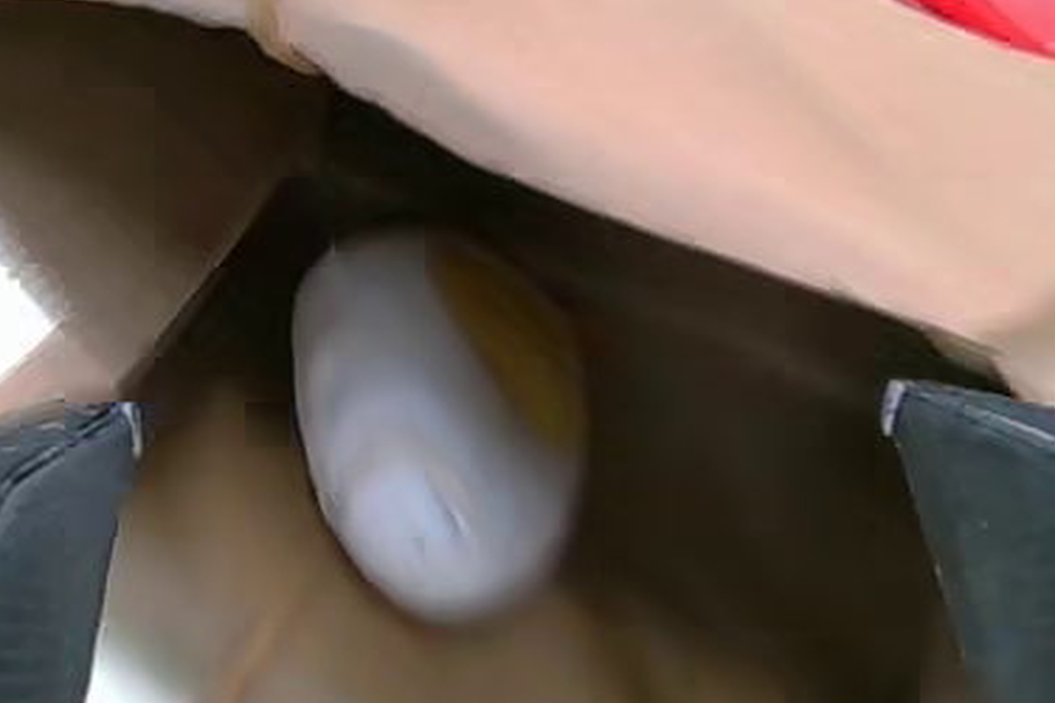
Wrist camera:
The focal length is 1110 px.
1. Check whether the white egg toy measures more than 1.3 inches from side to side.
yes
2. please estimate depth for the white egg toy
7.9 inches
